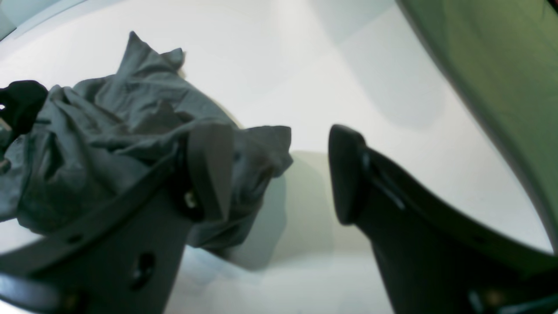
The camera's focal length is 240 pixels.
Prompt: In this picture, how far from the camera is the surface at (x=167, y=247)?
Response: Around 77 mm.

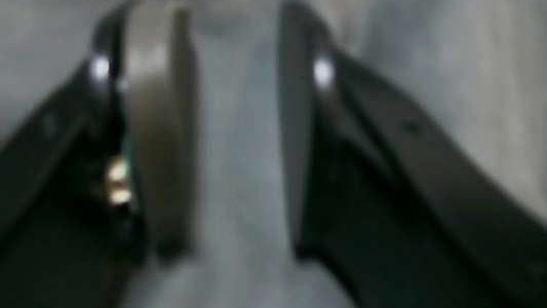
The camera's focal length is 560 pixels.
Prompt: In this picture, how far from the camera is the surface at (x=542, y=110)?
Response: Around 124 mm.

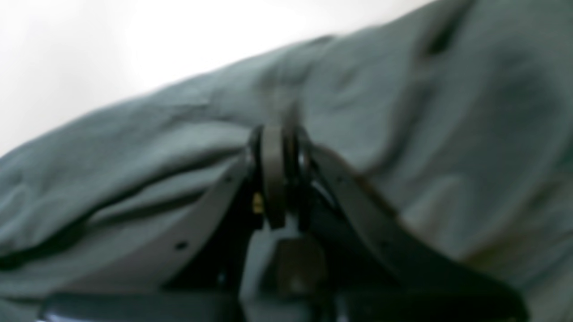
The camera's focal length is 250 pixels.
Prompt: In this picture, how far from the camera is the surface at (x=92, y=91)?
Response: Around 151 mm.

